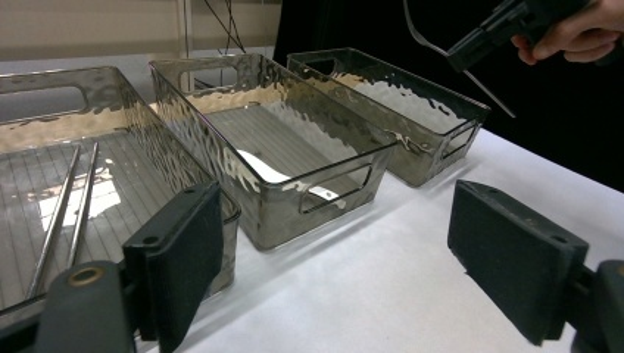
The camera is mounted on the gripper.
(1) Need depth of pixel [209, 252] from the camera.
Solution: Roughly 8.7 cm.
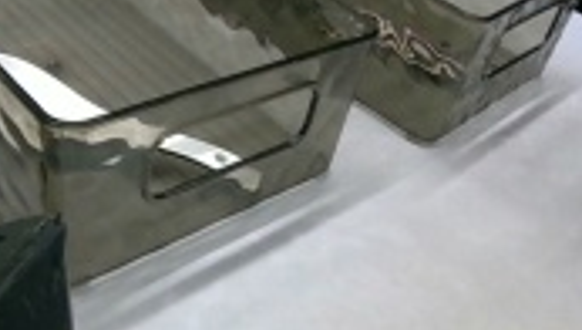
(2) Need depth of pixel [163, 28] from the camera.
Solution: Roughly 42.1 cm.
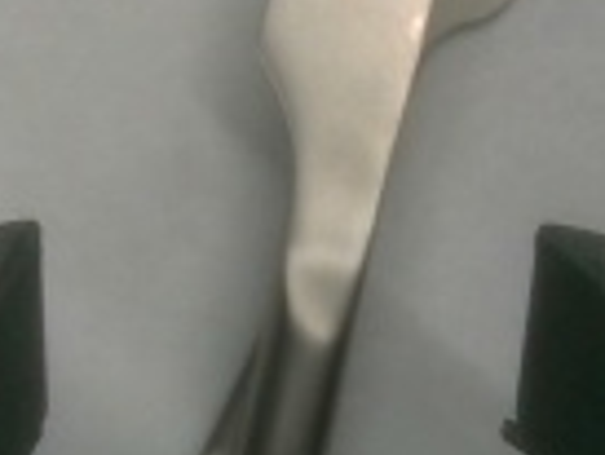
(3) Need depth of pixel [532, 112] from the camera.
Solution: Roughly 14.4 cm.
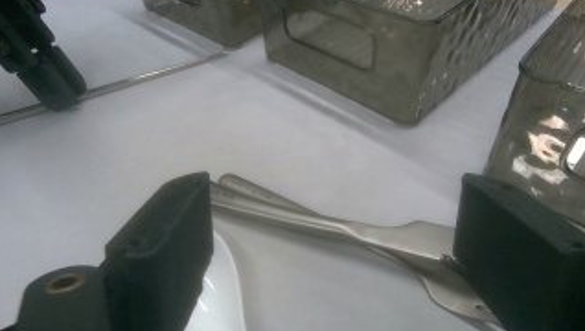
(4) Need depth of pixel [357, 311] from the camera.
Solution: Roughly 18.8 cm.
